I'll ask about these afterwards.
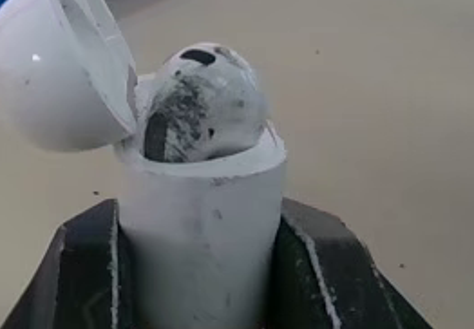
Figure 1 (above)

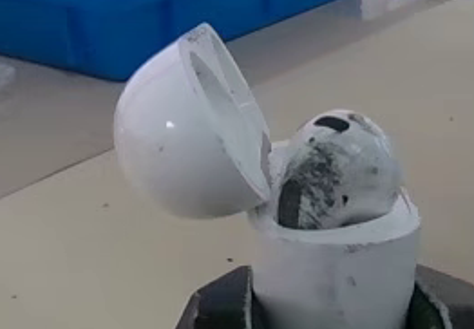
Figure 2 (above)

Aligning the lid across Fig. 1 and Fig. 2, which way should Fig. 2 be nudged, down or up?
Up.

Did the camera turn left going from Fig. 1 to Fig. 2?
Yes.

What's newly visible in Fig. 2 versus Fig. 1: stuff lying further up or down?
Up.

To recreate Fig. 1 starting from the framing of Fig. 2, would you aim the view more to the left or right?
Right.

